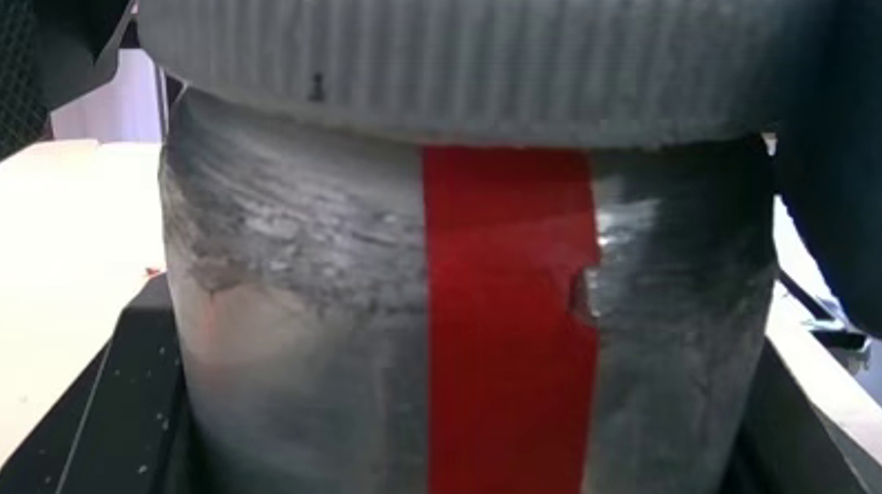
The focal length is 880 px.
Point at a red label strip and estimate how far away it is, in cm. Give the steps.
Location: (506, 424)
Opposite edges: (429, 452), (587, 454)
Size in pixels = √((587 − 429)² + (454 − 452)²) = 158 px
Physical size ≈ 1.0 cm
Distance from the camera = focal length × physical size ÷ size in pixels = 880 × 1.0 ÷ 158 = 5.6 cm
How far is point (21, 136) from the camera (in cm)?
7.1
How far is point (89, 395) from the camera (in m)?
0.07
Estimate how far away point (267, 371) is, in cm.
5.8
